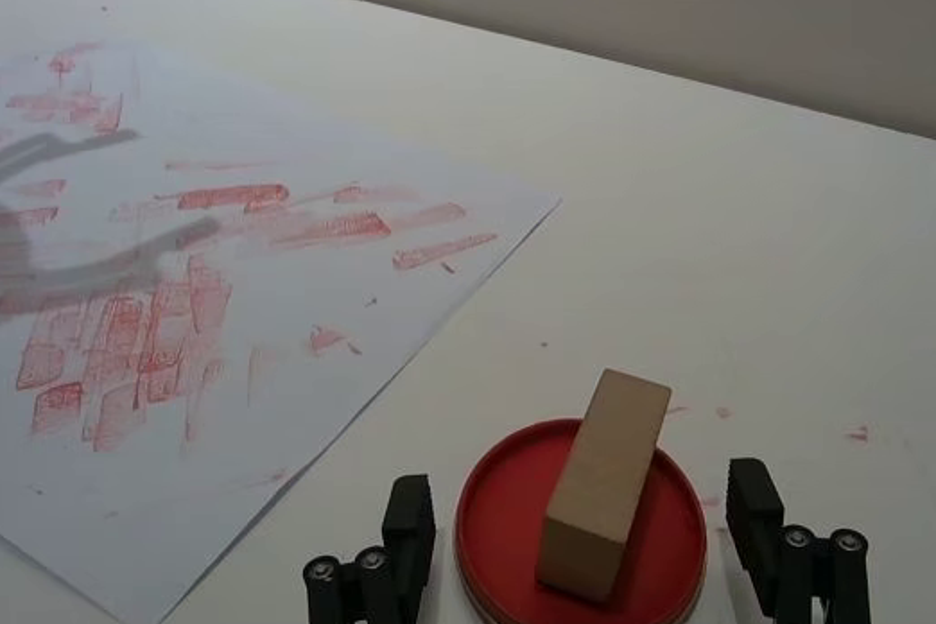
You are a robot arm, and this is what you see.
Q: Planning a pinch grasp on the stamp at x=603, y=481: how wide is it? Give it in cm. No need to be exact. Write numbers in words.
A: two centimetres
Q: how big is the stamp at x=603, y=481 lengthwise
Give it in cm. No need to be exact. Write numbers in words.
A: five centimetres
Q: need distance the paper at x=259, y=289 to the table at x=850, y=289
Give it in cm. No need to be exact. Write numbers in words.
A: twenty-two centimetres
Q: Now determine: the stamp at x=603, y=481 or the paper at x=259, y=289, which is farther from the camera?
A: the paper
